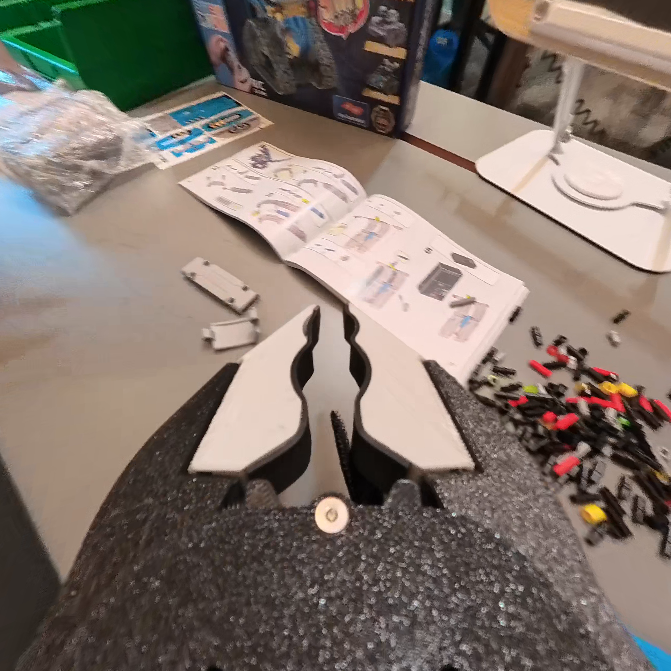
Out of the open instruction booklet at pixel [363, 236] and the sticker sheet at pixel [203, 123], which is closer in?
the open instruction booklet
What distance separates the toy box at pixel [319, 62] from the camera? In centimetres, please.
35.2 cm
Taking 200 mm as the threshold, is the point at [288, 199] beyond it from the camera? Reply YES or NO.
YES
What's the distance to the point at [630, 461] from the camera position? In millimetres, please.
181 mm
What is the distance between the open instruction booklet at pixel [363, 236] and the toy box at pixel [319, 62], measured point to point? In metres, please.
0.267 m
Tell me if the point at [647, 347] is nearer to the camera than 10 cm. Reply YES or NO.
NO
